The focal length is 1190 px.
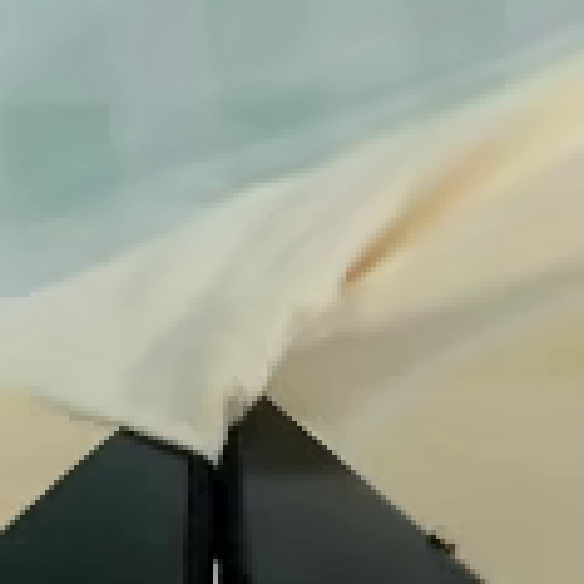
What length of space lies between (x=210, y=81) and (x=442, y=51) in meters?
0.091

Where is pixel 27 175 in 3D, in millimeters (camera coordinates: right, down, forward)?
(-88, -39, 391)

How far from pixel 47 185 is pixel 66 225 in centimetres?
1.5

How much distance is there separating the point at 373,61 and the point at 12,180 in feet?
0.456

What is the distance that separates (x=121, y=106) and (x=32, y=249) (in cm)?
5.8

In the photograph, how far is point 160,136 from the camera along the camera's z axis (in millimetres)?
407

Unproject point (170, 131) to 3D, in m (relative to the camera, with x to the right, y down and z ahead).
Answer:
(-0.042, -0.056, 0.408)

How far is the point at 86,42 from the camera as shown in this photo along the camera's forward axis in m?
0.400

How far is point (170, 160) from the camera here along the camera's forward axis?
0.408 m

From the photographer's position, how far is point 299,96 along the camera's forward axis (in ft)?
1.393

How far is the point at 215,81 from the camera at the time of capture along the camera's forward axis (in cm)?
41.4

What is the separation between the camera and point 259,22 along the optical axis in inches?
16.56

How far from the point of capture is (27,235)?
39.1cm

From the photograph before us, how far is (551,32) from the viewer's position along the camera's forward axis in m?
0.459

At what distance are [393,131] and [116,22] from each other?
4.25 inches

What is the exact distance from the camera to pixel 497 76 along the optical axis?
45.0 cm

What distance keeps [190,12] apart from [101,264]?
9.5cm

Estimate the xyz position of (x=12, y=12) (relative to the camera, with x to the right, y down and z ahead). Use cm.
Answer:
(-9.4, -9.4, 39.2)
